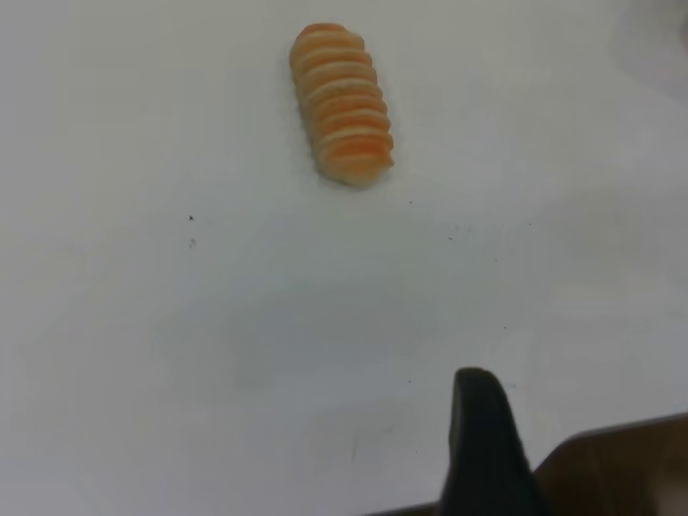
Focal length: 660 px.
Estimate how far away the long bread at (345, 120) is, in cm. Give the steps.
Real size ≈ 12.6 cm
Opposite edges: (319, 24), (364, 186)
Apparent size = √((364 - 319)² + (186 - 24)²) = 168 px
Depth = focal length × real size / apparent size = 660 × 12.6 / 168 = 49.5 cm
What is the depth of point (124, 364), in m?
0.419
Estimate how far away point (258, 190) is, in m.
0.486
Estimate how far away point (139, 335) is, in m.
0.429
